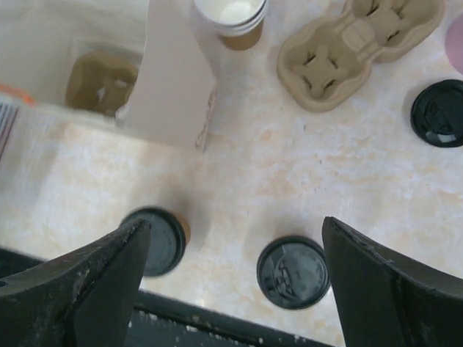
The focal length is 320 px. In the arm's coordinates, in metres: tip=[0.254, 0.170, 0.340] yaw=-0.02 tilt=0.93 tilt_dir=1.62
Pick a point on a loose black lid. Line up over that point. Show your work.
Loose black lid: at (448, 112)
Spot straight below the gripper: (260, 205)
Offset right in the image ≈ 0.262 m
Offset up in the image ≈ 0.130 m
Image right, in the arm's axes = (cos(yaw), sin(yaw)) = (cos(-0.02), sin(-0.02)) = (1.000, -0.020)
Image up, in the arm's axes = (-sin(yaw), cos(yaw)) = (0.020, 1.000)
Move = offset right × image right + offset up × image up = 0.262 × (1.000, -0.020) + 0.130 × (0.020, 1.000) = (0.265, 0.125) m
Target = tip + move = (0.254, 0.170) + (0.265, 0.125) = (0.519, 0.295) m
Length of the move = √(0.265² + 0.125²) = 0.293 m
Already lined up (within 0.02 m)? 0.293 ≥ 0.02, so no
